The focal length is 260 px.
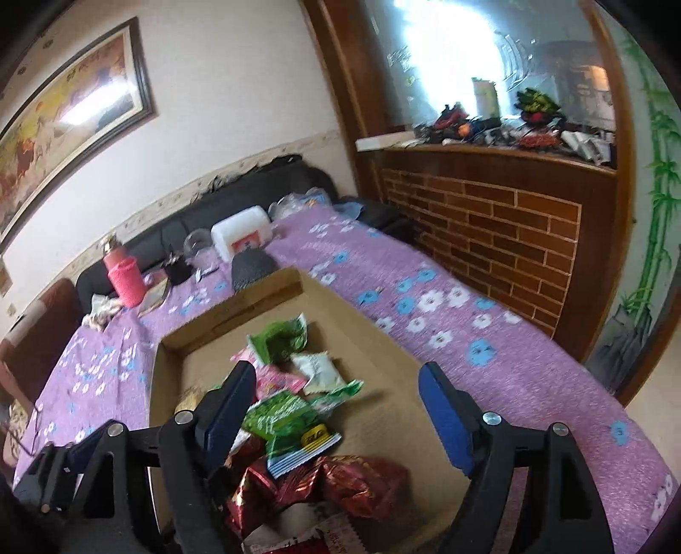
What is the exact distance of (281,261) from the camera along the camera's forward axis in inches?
16.96

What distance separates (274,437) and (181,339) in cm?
21.1

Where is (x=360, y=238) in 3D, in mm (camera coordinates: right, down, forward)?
(39, -90, 413)

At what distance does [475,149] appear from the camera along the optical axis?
0.623 m

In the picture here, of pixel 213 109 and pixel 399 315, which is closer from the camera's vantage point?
pixel 399 315

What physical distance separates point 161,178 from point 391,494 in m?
1.863

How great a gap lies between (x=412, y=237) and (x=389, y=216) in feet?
0.488

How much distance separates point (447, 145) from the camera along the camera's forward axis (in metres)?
0.731

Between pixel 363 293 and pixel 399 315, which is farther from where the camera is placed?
pixel 363 293

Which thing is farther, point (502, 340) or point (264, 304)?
point (264, 304)

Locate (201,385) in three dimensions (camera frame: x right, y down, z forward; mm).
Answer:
(-146, 98, 244)

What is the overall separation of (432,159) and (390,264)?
29.04 inches

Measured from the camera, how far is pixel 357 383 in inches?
6.74

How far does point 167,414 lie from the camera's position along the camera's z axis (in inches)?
7.71

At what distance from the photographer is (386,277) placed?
12.00 inches

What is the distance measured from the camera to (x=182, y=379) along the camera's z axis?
0.257 m

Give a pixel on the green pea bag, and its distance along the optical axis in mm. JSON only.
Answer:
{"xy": [287, 420], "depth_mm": 152}

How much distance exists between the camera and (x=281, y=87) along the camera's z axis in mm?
1315
